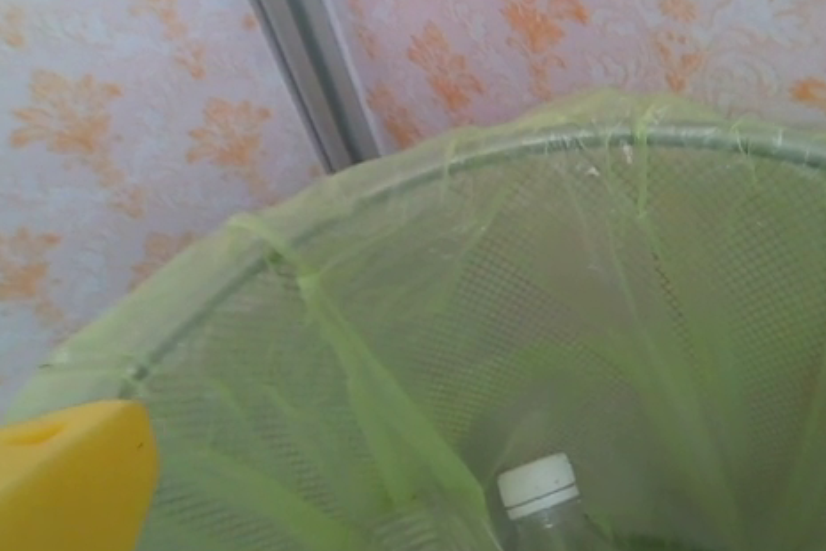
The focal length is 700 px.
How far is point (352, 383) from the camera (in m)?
0.21
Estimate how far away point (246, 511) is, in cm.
19.1
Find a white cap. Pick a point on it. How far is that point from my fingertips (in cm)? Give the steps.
Where the fingertips would meet: at (500, 435), depth ≈ 9.3 cm
White cap: at (544, 482), depth ≈ 28.2 cm
Forward = object depth − fingertip depth = 28.2 − 9.3 = 18.9 cm
Right of the fingertips ≈ 1.9 cm
Down from the fingertips ≈ 9.0 cm
Distance = √(forward² + right² + down²) = √(18.9² + 1.9² + 9.0²) = 21.0 cm
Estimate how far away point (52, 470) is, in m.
0.07
